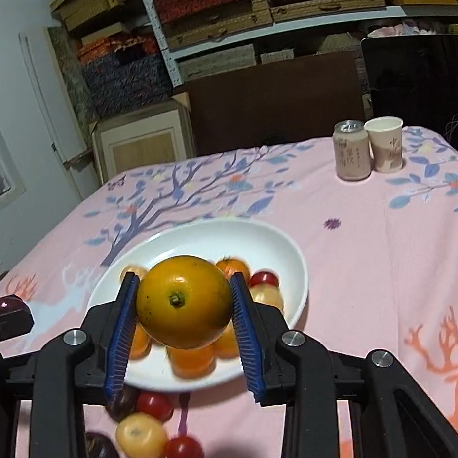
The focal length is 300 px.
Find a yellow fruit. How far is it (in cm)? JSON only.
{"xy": [184, 300], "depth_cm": 9.7}
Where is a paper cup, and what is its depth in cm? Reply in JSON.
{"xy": [385, 131], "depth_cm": 40.5}
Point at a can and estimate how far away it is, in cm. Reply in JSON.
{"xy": [352, 142], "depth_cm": 43.3}
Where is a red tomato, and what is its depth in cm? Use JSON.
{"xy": [157, 405], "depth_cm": 21.7}
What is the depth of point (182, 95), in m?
1.433
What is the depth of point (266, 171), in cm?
59.5
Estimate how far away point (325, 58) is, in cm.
111.1
